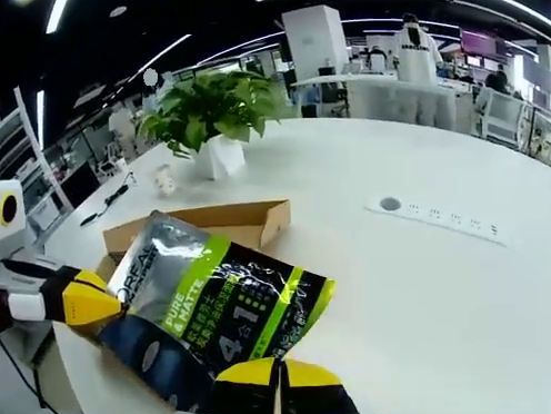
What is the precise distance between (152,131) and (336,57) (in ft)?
17.377

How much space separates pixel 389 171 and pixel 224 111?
16.58 inches

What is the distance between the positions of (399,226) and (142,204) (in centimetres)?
73.0

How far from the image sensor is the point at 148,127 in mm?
541

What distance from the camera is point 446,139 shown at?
0.617 meters

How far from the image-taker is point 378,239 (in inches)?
13.10

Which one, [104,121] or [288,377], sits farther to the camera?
[104,121]

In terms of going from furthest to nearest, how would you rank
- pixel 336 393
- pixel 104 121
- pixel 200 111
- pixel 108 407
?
pixel 104 121 > pixel 200 111 > pixel 108 407 > pixel 336 393

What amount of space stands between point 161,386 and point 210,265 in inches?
3.58

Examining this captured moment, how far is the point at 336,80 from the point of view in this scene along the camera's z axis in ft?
9.672

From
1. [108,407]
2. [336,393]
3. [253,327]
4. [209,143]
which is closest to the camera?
[336,393]

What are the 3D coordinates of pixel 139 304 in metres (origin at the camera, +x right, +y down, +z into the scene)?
(-0.100, 0.066, 0.138)

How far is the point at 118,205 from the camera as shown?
0.783 metres

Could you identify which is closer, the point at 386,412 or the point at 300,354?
the point at 386,412

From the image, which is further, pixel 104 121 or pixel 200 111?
pixel 104 121

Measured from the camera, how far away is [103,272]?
0.310 m

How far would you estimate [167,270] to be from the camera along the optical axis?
15.0 centimetres

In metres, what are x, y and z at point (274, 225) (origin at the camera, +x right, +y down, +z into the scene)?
(-0.001, 0.023, 0.297)

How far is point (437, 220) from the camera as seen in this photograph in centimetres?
33.4

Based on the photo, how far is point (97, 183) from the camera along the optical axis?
2.109 meters

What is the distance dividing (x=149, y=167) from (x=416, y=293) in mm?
1227

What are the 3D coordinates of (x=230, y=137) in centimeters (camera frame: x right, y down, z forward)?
(-10.4, -16.6, 52.8)

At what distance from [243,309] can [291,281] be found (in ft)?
0.109
